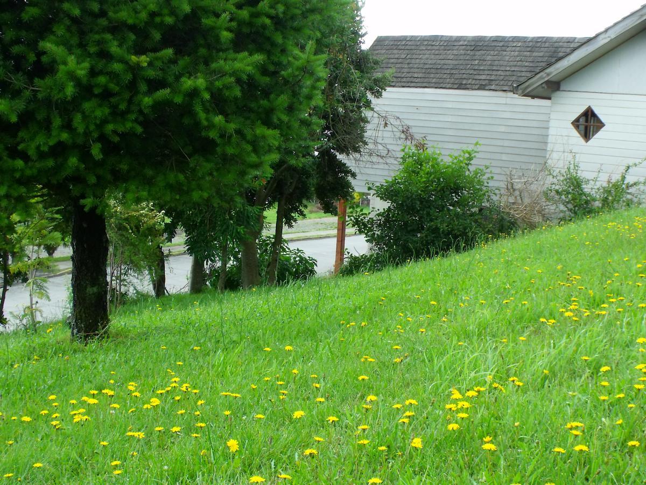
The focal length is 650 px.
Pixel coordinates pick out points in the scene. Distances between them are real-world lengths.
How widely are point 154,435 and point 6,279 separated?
13.5 meters

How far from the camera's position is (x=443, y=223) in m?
15.1

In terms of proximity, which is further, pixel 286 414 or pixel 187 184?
pixel 187 184

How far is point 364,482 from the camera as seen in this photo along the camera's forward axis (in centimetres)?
273

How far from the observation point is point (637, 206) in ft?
45.2

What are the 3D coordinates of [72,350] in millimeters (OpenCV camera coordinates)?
(-2334, 1002, 6027)

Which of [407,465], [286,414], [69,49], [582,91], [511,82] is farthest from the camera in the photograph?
[511,82]

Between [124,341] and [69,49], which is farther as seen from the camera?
[124,341]

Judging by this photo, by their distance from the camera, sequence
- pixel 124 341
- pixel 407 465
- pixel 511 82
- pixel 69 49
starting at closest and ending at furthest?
pixel 407 465 < pixel 69 49 < pixel 124 341 < pixel 511 82

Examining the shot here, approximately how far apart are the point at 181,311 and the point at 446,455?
5617 mm

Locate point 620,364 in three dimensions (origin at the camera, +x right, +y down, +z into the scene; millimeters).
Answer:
(1742, 710, 3775)

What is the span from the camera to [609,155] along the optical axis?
1570cm

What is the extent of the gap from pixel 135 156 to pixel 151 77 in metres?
0.85

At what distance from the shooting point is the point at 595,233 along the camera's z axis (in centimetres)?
886

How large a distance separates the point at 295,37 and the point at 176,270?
2215cm

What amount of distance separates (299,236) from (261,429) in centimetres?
3354

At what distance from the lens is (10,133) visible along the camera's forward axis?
514cm

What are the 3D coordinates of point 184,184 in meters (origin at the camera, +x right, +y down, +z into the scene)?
(-1.23, -0.51, 5.71)

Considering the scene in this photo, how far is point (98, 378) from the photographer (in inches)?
187

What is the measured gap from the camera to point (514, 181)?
16.4m

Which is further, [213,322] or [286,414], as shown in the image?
[213,322]

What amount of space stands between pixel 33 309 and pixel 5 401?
8.59 metres

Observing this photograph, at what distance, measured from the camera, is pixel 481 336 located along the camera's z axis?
15.4 ft
